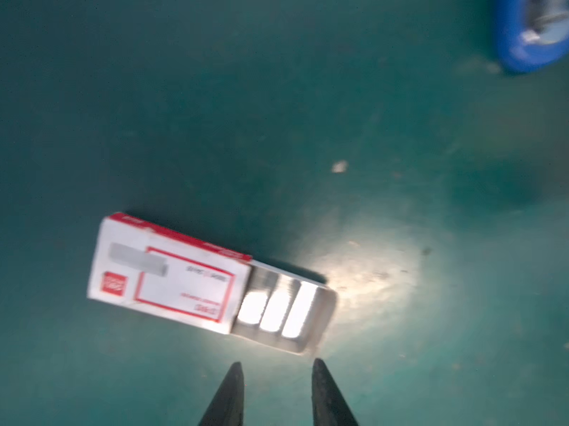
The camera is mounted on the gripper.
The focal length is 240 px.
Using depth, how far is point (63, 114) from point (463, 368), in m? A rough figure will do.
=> Around 0.26 metres.
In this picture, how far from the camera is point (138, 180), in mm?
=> Around 117 millimetres.
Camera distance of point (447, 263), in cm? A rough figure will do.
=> Estimated at 14 centimetres.
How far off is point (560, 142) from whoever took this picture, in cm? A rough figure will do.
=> I'd estimate 13 centimetres.
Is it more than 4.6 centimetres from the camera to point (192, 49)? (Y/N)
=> Y.
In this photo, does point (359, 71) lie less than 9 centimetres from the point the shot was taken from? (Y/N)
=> N.
